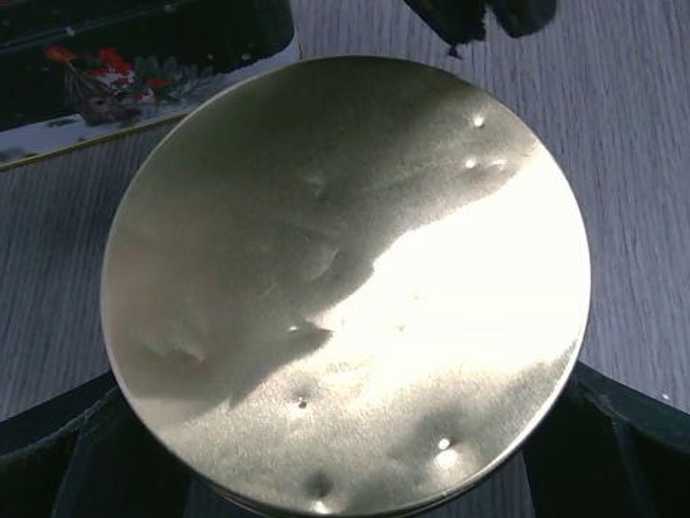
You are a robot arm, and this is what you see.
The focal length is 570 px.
The round gold lid near (347, 279) is approximately 0.08 meters in width.
